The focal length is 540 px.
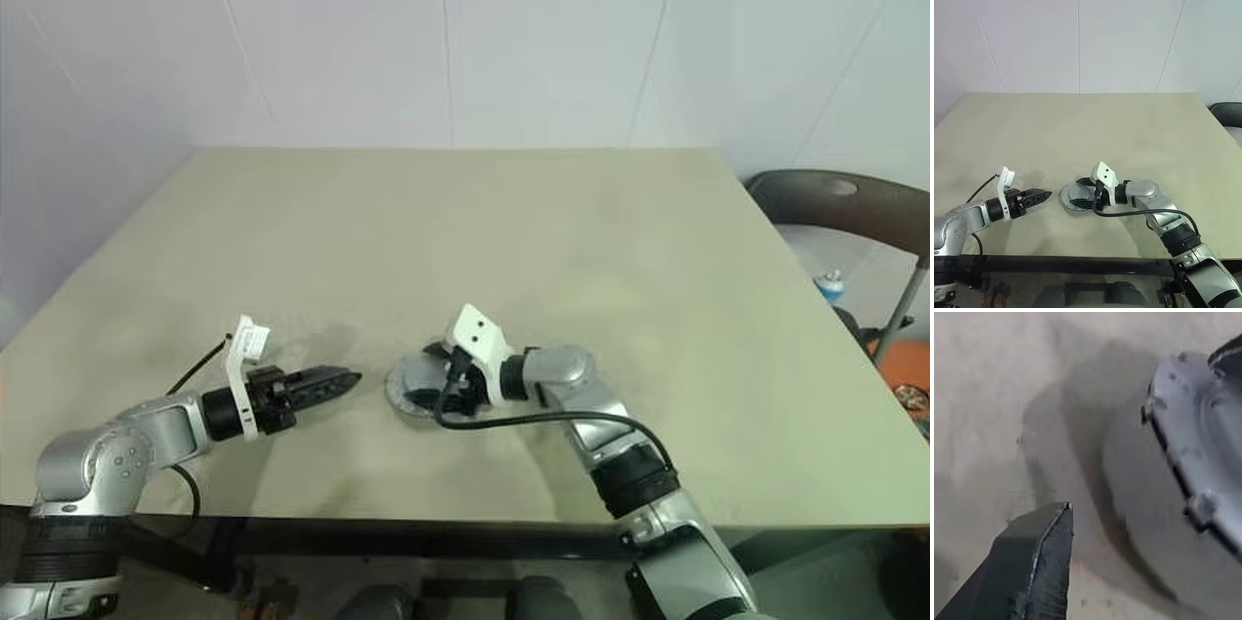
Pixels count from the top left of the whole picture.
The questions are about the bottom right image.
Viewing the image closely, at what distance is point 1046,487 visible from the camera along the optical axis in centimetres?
16.1

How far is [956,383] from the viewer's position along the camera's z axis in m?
0.165

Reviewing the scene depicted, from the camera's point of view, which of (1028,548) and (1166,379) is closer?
(1028,548)

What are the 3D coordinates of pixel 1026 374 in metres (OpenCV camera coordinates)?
(-0.021, -0.031, 0.184)

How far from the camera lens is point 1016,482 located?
0.157m

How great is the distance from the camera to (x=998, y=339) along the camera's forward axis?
0.606 ft

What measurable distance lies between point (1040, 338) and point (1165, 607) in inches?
4.10

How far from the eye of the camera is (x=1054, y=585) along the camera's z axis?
8.6cm

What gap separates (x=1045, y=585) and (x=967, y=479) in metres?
0.077

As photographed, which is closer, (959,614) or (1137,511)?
(959,614)

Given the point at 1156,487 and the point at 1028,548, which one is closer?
the point at 1028,548

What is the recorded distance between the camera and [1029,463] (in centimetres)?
16.3

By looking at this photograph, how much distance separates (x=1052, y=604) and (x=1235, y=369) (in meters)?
0.129

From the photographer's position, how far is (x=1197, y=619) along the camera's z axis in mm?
164

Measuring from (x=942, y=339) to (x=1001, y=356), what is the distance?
0.020m

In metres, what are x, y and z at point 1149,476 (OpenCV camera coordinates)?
(0.018, 0.003, 0.154)

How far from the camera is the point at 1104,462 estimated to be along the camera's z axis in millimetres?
175
